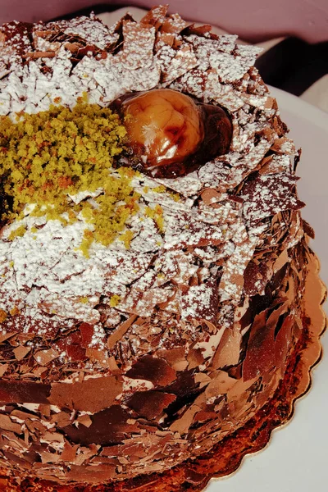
- Could a parallel gripper set to 0.9 inches close around the chocolate shaving at column 86, row 394? (yes/no)
= yes
- Estimate the glazed chestnut at column 173, row 131's real width, not how big it looks in the image. Give it in inches. Digits only.
= 1.2
- How far should the jaws open to grab the cocoa-dusted chocolate shard at column 103, row 428? Give it in inches. Digits only.
= 0.5
- I'm curious how long the glazed chestnut at column 173, row 131 is. Give it in inches. Digits only.
= 1.7
- Sanity check: how long is the chocolate shaving at column 86, row 394 really? Give it in inches. Digits only.
= 1.0
